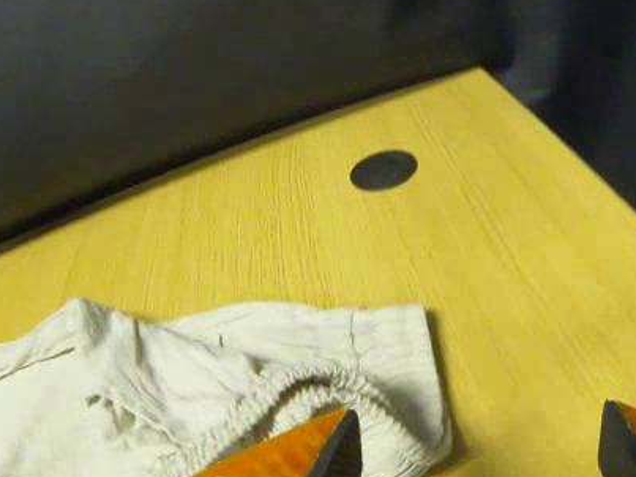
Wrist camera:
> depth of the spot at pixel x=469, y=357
253 millimetres.
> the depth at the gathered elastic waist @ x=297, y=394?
221 millimetres.
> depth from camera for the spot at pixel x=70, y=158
439 millimetres.
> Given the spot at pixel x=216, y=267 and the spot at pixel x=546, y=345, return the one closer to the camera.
The spot at pixel x=546, y=345.
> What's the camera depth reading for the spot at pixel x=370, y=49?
437 millimetres.
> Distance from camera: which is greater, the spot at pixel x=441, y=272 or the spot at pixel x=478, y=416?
The spot at pixel x=441, y=272.
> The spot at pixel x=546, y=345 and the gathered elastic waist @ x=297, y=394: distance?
132 millimetres.
